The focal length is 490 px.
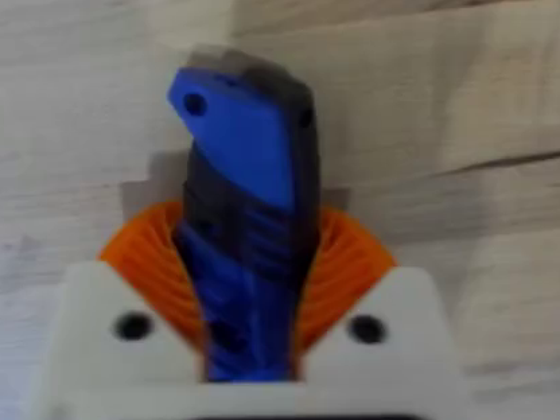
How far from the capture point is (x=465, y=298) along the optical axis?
225 millimetres

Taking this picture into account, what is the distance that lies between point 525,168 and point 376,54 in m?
0.08

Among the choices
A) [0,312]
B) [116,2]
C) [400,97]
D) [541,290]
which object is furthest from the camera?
[541,290]

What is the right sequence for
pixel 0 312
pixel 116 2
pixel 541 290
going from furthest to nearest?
pixel 541 290, pixel 0 312, pixel 116 2

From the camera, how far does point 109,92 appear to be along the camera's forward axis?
164 mm

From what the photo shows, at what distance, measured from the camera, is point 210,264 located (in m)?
0.17

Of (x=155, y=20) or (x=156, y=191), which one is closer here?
(x=155, y=20)

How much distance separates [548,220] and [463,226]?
3.4 centimetres

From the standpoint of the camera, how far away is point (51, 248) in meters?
0.19

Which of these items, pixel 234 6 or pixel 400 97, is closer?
pixel 234 6

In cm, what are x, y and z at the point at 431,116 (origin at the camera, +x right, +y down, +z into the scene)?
(5.4, -3.4, 18.1)

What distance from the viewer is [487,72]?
0.18 m

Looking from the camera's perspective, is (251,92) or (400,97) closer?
(251,92)

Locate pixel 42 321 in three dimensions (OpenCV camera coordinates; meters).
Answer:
(-0.104, 0.049, 0.208)

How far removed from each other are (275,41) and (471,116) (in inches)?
3.01

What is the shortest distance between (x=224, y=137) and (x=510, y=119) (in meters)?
0.10

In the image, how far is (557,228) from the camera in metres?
0.21

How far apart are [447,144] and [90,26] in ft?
0.43

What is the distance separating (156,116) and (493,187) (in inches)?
5.16

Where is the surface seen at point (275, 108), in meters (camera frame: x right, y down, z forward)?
(-0.002, -0.032, 0.153)

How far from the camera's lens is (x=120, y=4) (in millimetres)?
151

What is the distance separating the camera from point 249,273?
171 millimetres

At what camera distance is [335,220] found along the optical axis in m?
0.17
